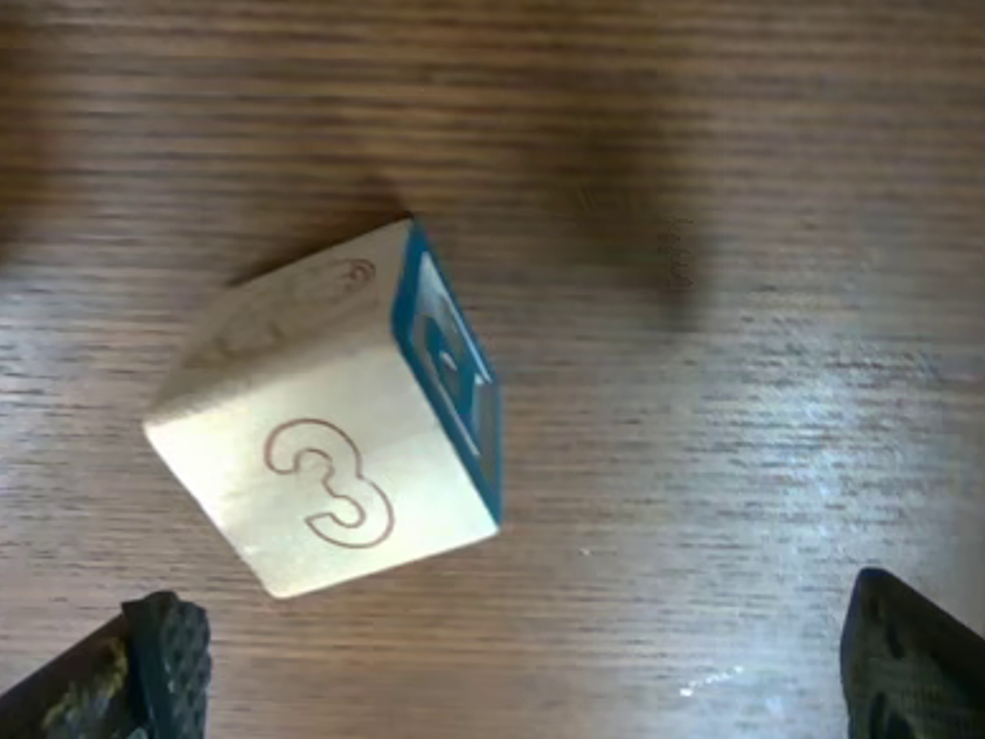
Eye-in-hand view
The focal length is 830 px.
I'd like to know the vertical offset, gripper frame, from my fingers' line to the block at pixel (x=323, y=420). 0.027 m up
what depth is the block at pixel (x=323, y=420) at 0.087 m
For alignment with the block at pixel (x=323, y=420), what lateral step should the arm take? 0.017 m left
